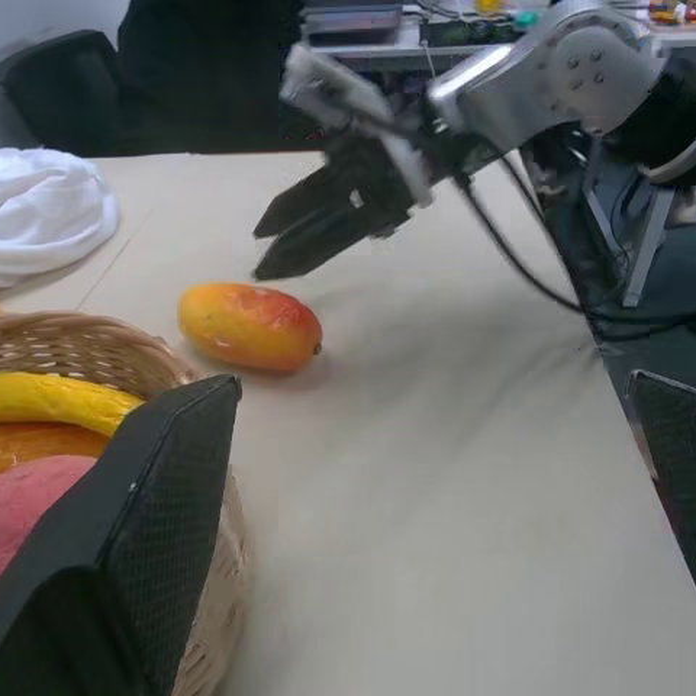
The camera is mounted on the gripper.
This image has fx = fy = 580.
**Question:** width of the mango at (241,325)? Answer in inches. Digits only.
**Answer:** 2.0

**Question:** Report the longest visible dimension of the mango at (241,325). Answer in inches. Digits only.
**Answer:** 3.8

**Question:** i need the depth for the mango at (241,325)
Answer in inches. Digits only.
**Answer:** 14.1

